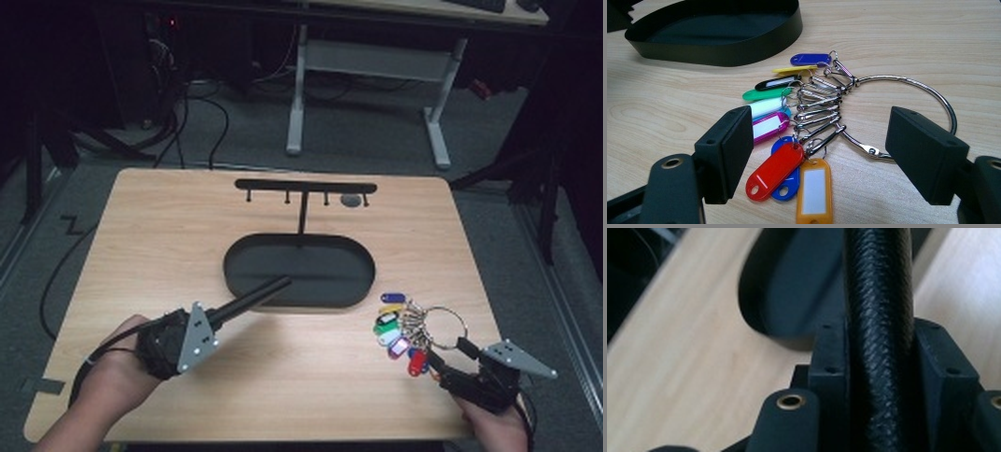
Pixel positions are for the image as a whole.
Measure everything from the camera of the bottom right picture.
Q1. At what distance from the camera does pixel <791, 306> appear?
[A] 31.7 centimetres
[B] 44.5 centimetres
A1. [A]

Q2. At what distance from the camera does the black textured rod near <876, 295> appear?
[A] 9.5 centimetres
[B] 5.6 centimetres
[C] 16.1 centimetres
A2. [A]

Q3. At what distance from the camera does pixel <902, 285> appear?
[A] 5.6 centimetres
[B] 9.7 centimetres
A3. [B]

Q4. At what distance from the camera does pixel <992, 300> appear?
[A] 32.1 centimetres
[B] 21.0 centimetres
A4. [B]

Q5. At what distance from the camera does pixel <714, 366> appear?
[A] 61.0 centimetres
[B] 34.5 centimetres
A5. [B]

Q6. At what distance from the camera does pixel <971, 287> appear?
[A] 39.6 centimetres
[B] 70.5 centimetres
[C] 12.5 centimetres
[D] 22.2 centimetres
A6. [D]

